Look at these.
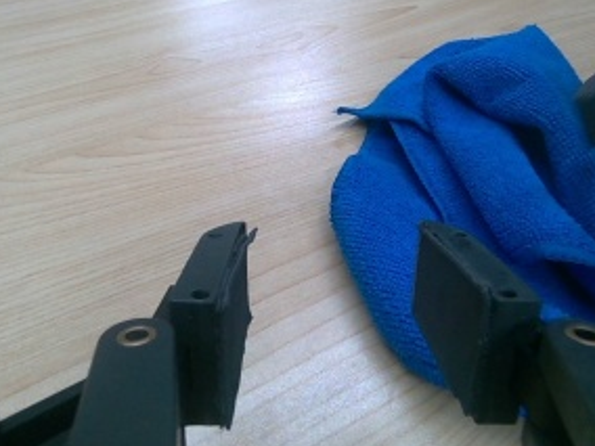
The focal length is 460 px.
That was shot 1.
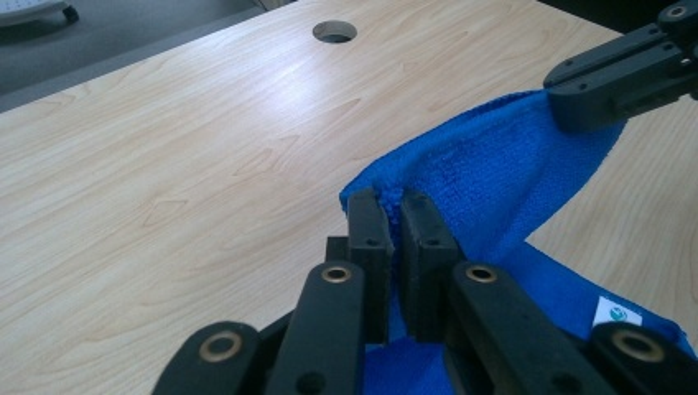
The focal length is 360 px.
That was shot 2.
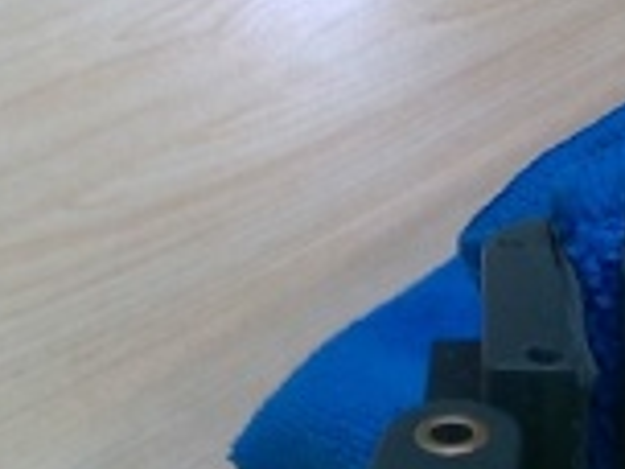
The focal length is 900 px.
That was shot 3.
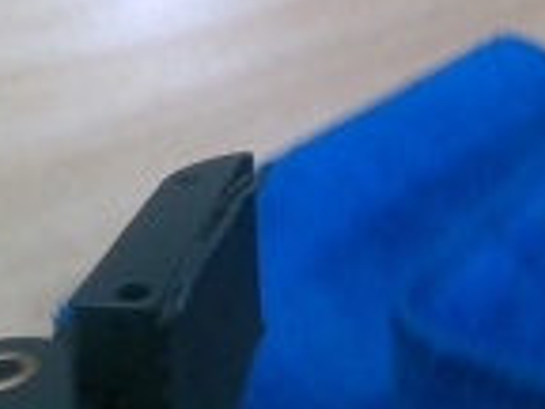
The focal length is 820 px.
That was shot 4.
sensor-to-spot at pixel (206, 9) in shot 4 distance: 25.9 centimetres
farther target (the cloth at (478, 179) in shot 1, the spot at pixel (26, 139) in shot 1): The spot at pixel (26, 139) in shot 1
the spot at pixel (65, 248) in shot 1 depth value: 18.2 centimetres
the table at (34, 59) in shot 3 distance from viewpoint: 26.7 centimetres
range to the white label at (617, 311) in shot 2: 19.9 centimetres
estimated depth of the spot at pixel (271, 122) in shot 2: 30.2 centimetres
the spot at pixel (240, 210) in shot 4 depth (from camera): 8.9 centimetres
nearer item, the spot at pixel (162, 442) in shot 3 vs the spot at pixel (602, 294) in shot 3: The spot at pixel (602, 294) in shot 3
